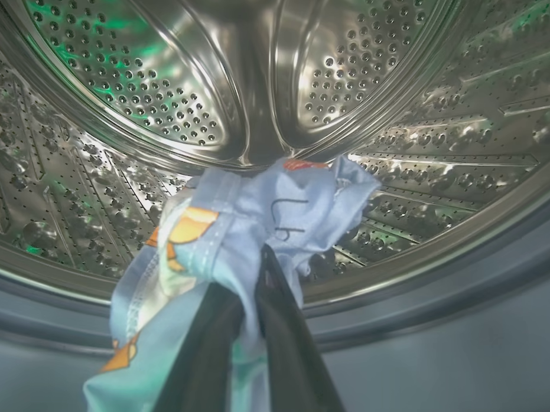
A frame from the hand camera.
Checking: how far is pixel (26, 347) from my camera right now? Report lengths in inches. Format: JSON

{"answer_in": 4.7}

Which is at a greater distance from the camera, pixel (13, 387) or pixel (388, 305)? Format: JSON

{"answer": "pixel (388, 305)"}

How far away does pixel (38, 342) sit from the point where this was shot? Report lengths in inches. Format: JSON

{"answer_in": 4.9}

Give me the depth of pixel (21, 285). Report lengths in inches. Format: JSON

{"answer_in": 5.1}

